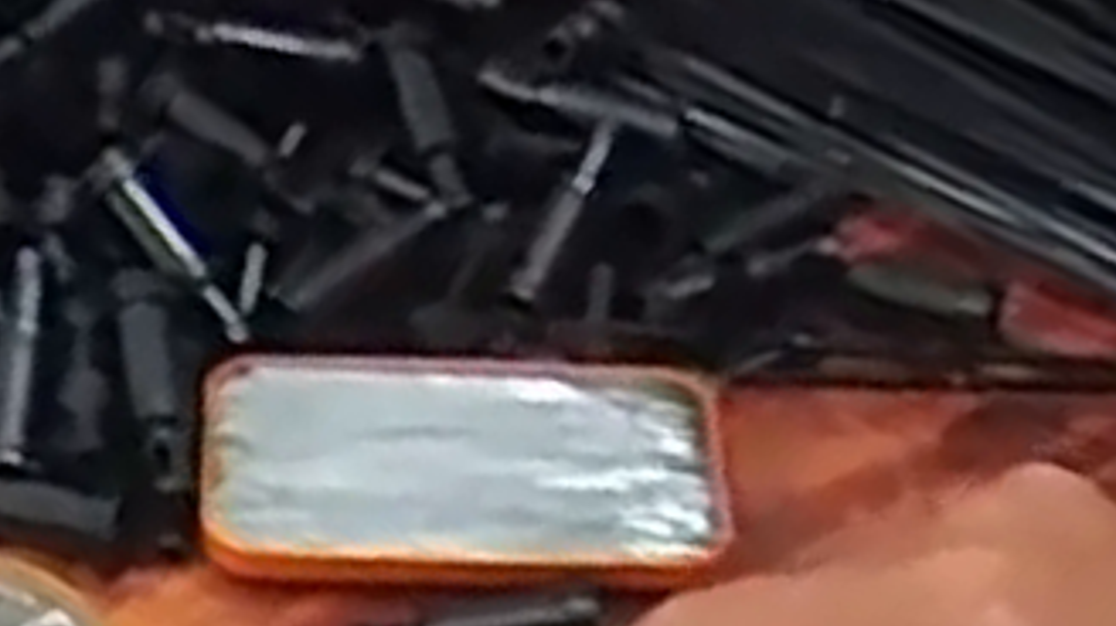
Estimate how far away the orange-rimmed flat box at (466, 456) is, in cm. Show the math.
Endpoints: (197, 470), (728, 484)
Physical size ~ 14.9 cm
Size in pixels = sqrt((728 - 197)**2 + (484 - 470)**2) = 531 px
Focal length ~ 2450 px
Distance = focal length * physical size / size in pixels = 2450 * 14.9 / 531 = 68.7 cm
